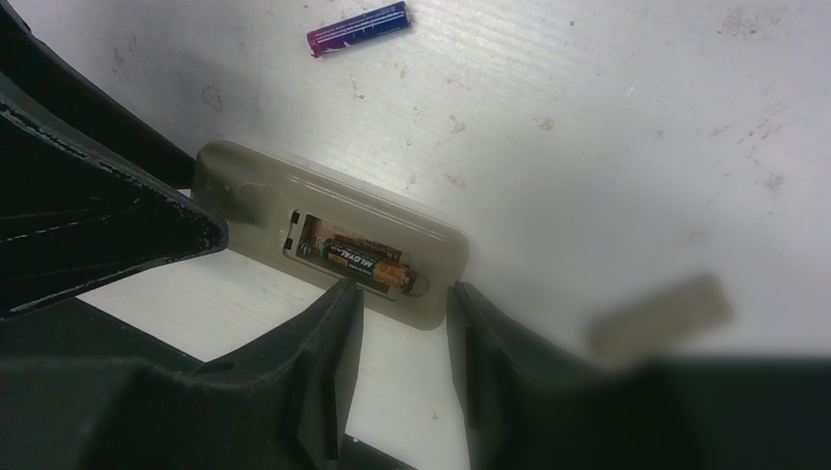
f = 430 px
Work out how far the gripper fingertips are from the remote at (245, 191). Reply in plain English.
The gap from the gripper tips to the remote at (245, 191) is around 90 mm.
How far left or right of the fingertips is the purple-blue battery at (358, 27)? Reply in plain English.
To be in line with the purple-blue battery at (358, 27), the fingertips should slide 19 mm left.
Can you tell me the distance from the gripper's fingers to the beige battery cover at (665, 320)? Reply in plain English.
Distance from the fingertips to the beige battery cover at (665, 320): 118 mm.
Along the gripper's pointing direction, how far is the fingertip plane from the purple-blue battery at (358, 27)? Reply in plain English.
In the gripper's forward direction, the gap from the tips to the purple-blue battery at (358, 27) measures 93 mm.
